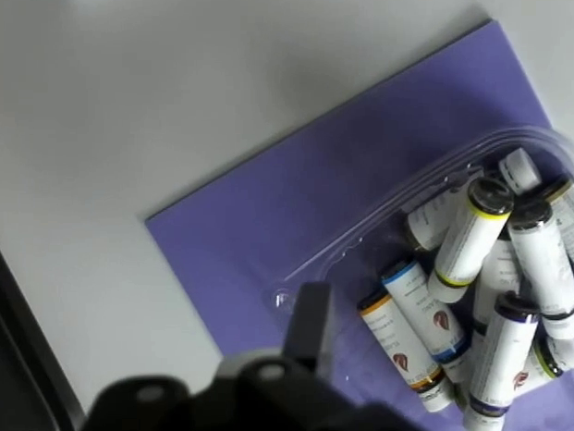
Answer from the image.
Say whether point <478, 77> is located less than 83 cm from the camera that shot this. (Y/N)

Y.

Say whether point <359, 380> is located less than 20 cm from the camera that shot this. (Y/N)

N.

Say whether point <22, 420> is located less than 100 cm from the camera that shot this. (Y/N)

Y.

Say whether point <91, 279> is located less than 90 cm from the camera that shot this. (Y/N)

Y.

